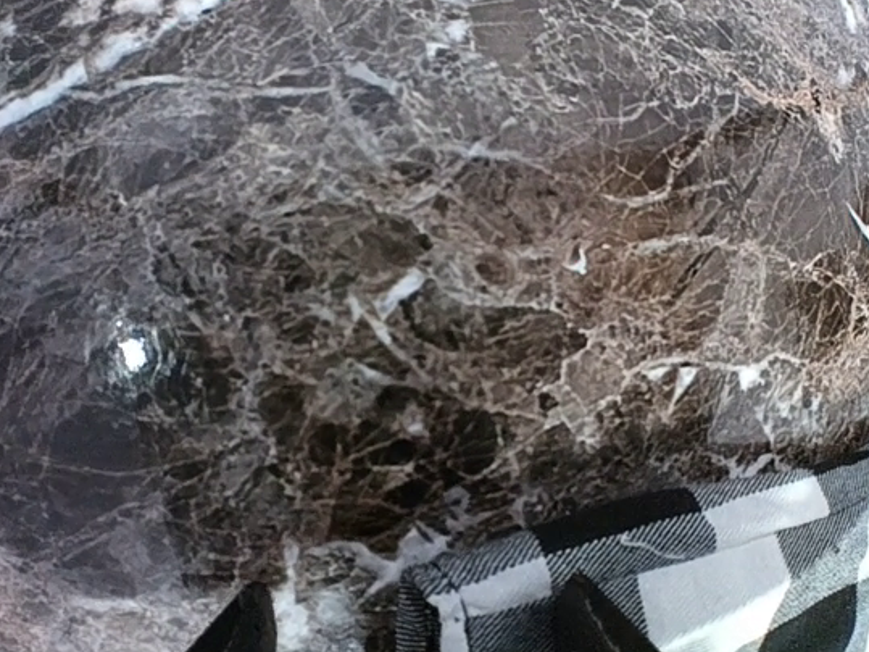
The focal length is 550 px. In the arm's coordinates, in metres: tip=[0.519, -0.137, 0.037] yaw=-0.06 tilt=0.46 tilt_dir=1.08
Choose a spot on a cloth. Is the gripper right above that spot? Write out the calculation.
Cloth: pixel (782, 585)
Spot straight below the gripper: (418, 607)
Offset right in the picture ≈ 0.081 m
Offset up in the picture ≈ -0.008 m (measured parallel to the ground, though from here the point appears above the landing spot)
Picture right, in the arm's axes = (cos(yaw), sin(yaw)) = (cos(-0.06), sin(-0.06)) = (0.998, -0.060)
Picture up, in the arm's axes = (-sin(yaw), cos(yaw)) = (0.060, 0.998)
Move = offset right × picture right + offset up × picture up = 0.081 × (0.998, -0.060) + (-0.008) × (0.060, 0.998) = (0.080, -0.013) m
New position = tip + move = (0.519, -0.137) + (0.080, -0.013) = (0.599, -0.150) m
Length of the move = √(0.080² + (-0.013)²) = 0.081 m
Lined up (within 0.02 m)? 0.081 ≥ 0.02, so no
